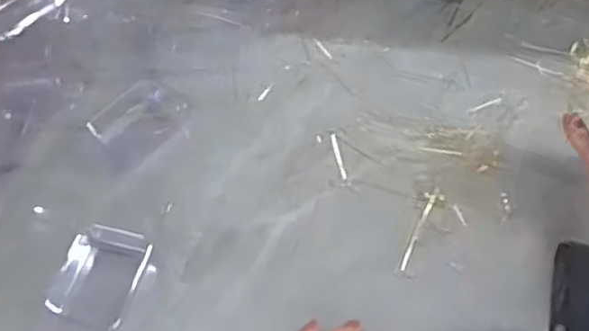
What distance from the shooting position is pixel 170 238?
1.796ft

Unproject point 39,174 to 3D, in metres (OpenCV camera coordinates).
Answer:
(-0.229, 0.007, 0.586)

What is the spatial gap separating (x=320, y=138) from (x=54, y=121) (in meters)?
0.243

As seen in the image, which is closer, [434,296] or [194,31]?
[434,296]

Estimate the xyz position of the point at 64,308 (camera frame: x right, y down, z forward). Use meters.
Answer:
(-0.179, 0.110, 0.515)

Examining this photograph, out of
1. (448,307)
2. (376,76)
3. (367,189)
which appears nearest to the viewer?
(448,307)

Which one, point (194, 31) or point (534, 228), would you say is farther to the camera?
point (194, 31)

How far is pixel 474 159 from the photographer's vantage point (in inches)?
22.76

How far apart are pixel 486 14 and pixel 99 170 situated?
409mm

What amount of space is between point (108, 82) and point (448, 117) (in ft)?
1.036

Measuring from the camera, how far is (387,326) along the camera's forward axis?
50.3cm

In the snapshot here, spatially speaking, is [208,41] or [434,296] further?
[208,41]

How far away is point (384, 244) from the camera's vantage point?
0.540 m

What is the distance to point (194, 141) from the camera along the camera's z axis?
603 millimetres

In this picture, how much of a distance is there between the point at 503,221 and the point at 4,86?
0.444 m

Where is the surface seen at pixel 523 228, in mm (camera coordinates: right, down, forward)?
(177, 48, 536)

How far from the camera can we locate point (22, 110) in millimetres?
590

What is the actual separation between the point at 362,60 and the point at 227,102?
14.0 cm

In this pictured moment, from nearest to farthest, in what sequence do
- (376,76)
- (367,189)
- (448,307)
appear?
(448,307)
(367,189)
(376,76)

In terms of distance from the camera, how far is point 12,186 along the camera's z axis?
58.3 centimetres

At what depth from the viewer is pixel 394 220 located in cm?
55.0

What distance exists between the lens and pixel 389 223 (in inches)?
21.61

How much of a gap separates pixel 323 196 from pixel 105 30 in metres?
0.286
